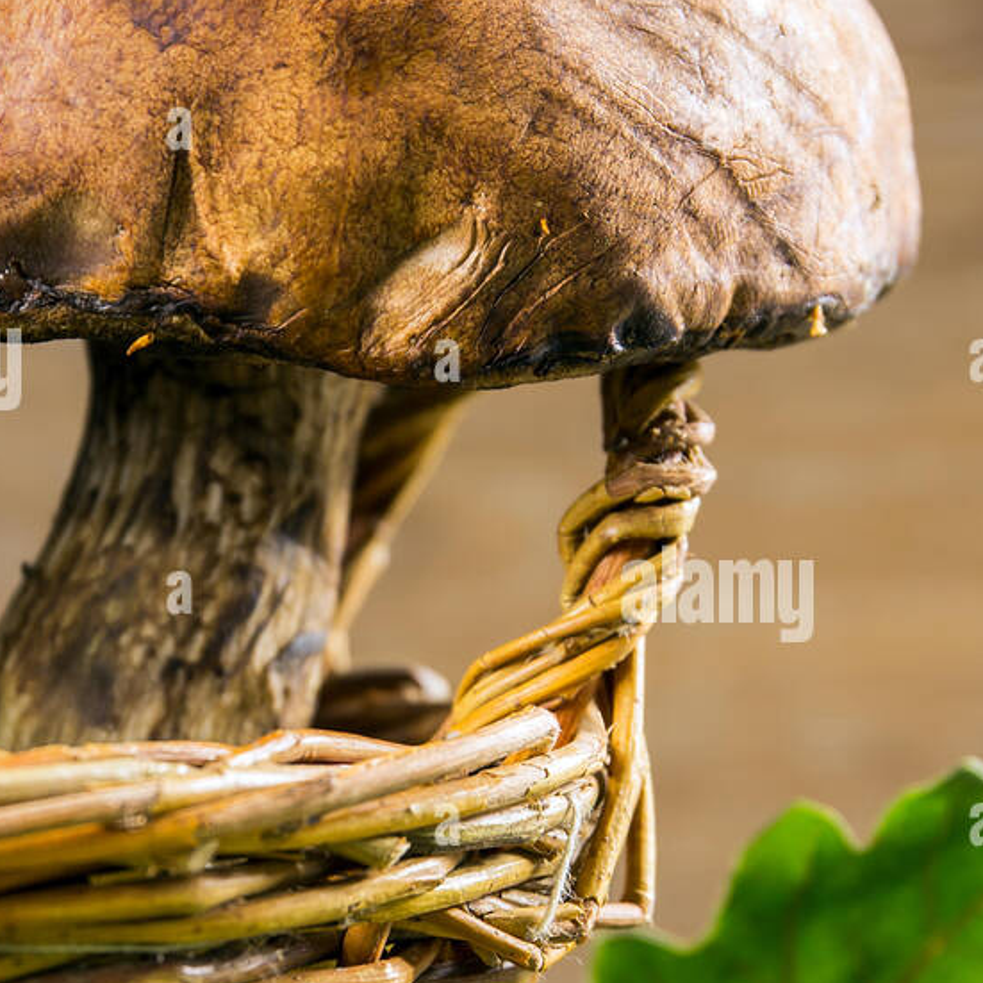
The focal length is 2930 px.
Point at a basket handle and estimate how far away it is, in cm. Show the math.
Location: (611, 614)
Opposite edges: (596, 921), (650, 371)
Size in pixels = sqrt((650 - 596)^2 + (921 - 371)^2) = 553 px
Actual size: about 5.0 cm
Distance from the camera = focal length * actual size / size in pixels = 2930 * 5.0 / 553 = 26.5 cm
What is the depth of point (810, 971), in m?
0.324
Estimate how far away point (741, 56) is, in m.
0.257
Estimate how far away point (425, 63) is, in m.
0.241
